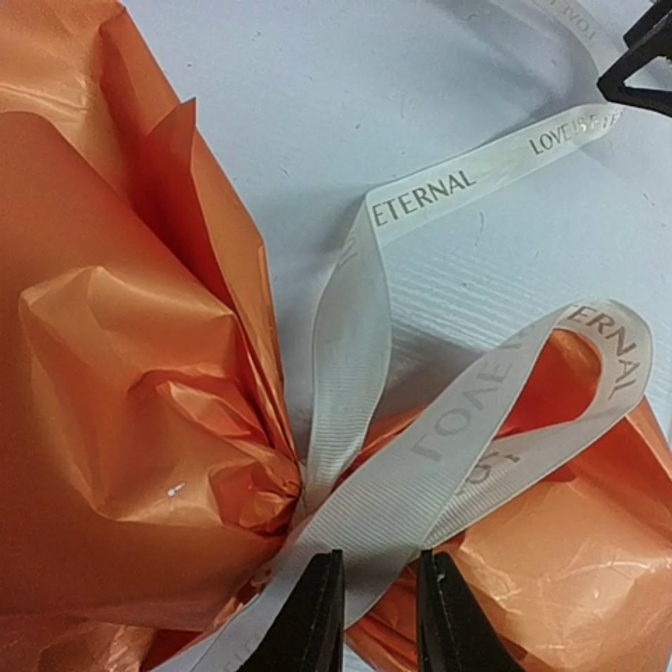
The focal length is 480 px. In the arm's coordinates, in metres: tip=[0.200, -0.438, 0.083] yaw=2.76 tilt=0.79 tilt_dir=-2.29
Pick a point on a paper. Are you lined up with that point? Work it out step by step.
Paper: at (133, 394)
Going straight down, the gripper lands at: (388, 568)
Gap right in the picture: about -0.053 m
Gap up in the picture: about 0.035 m
Picture right, in the arm's axes = (cos(yaw), sin(yaw)) = (cos(2.76), sin(2.76)) = (-0.928, 0.372)
Picture up, in the arm's axes = (-sin(yaw), cos(yaw)) = (-0.372, -0.928)
Move = gap right * picture right + gap up * picture up = -0.053 * (-0.928, 0.372) + 0.035 * (-0.372, -0.928) = (0.036, -0.052) m
Goal = tip + move = (0.200, -0.438) + (0.036, -0.052) = (0.236, -0.490) m
Distance to move = sqrt(0.036^2 + (-0.052)^2) = 0.063 m
Lined up (within 0.02 m)? 0.063 >= 0.02, so no
